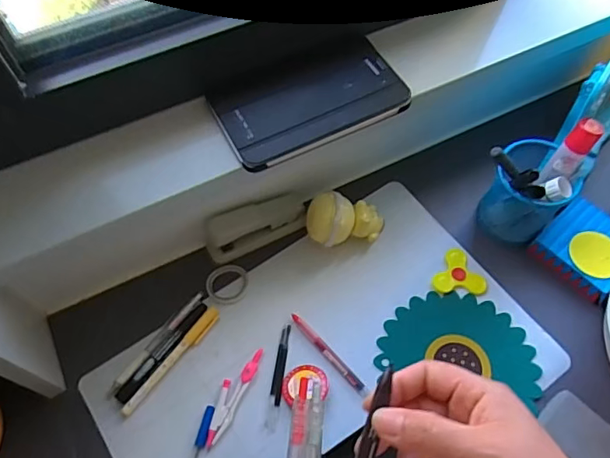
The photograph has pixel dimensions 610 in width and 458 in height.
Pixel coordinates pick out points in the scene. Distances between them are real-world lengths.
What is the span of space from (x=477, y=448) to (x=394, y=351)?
0.978 feet

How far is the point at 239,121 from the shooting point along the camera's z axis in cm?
51.6

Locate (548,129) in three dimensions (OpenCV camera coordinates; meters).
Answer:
(0.361, -0.147, 0.759)

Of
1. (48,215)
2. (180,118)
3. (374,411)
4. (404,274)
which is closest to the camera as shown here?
(374,411)

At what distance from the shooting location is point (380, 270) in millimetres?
608

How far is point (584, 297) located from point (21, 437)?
62.7 centimetres

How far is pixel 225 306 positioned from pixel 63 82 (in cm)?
28.2

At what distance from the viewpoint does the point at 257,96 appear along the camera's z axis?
540 millimetres

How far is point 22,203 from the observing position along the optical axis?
49.0cm

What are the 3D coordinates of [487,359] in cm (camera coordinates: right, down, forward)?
(19.8, 14.1, 55.4)

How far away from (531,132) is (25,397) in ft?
2.469

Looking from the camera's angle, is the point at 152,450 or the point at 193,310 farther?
the point at 193,310

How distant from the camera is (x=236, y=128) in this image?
1.679ft

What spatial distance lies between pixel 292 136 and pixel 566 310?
1.240 ft

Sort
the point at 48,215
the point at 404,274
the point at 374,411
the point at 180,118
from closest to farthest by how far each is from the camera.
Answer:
1. the point at 374,411
2. the point at 48,215
3. the point at 180,118
4. the point at 404,274

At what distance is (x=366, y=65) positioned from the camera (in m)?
0.554

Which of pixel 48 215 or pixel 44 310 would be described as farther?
pixel 44 310

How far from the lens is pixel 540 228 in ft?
1.943

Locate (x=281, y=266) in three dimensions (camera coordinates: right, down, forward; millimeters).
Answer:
(-28, 45, 609)

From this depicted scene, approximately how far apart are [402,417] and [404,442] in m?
0.014

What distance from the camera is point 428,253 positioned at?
2.019ft

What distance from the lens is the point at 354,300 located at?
0.592 meters

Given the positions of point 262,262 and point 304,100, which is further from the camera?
point 262,262
